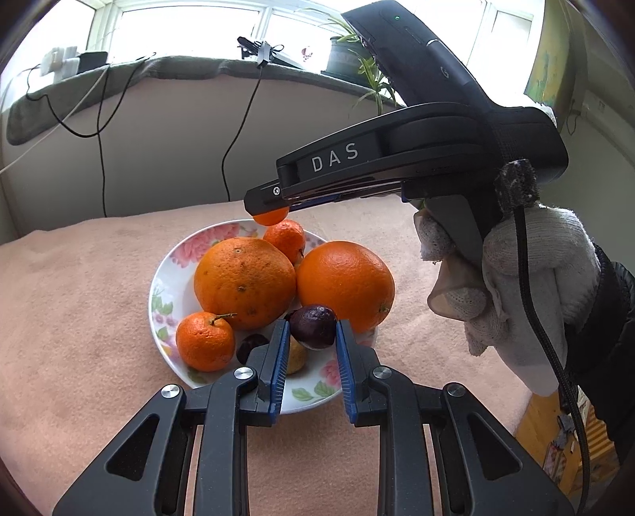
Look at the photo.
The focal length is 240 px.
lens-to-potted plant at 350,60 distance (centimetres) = 38.8
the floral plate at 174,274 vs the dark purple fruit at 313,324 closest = dark purple fruit
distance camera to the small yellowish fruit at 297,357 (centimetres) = 15.0
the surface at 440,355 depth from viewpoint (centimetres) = 20.6
